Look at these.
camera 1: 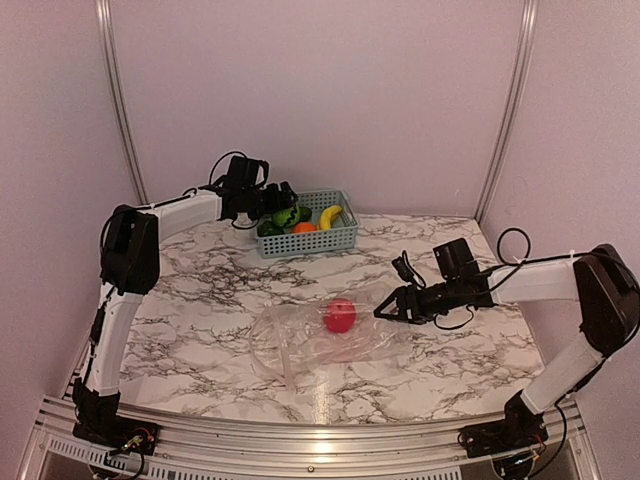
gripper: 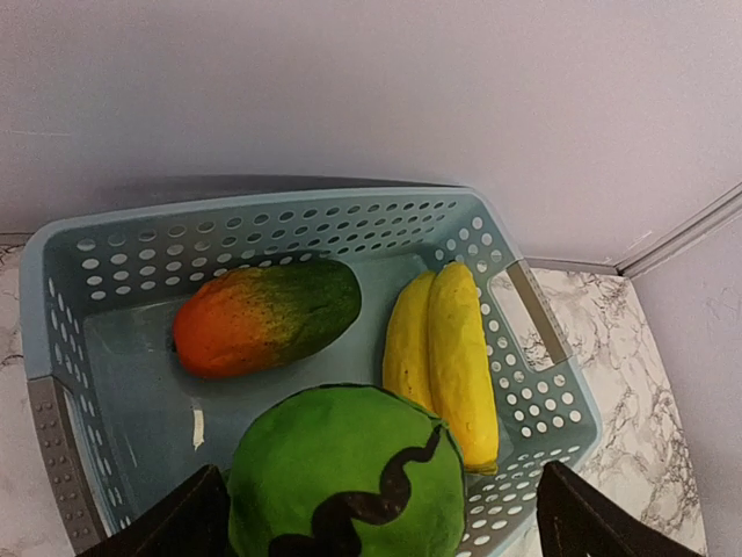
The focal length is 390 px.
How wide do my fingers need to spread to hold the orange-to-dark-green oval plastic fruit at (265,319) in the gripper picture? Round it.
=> 0.06 meters
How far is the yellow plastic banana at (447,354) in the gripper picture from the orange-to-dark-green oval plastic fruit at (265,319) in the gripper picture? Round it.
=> 0.11 meters
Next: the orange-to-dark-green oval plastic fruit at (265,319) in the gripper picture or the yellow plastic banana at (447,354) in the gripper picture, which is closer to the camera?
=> the orange-to-dark-green oval plastic fruit
